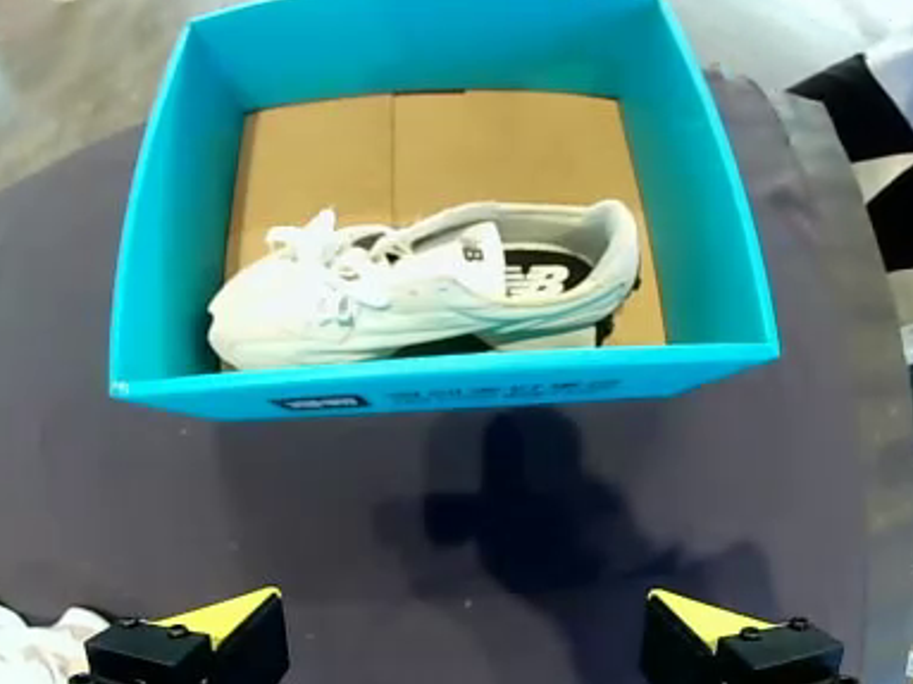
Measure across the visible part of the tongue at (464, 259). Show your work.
Physical span ≈ 6.1 cm
Opposite edges: (399, 259), (504, 259)
Span in pixels = 504 − 399 = 105 px
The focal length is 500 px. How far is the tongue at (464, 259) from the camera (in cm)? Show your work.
Depth = focal length × physical span ÷ span in pixels = 500 × 6.1 ÷ 105 = 29.0 cm
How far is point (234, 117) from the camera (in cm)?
35.9
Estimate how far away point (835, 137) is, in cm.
41.2
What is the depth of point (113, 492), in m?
0.353
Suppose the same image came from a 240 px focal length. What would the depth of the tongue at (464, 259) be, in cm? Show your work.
Depth = focal length × physical span ÷ span in pixels = 240 × 6.1 ÷ 105 = 13.9 cm
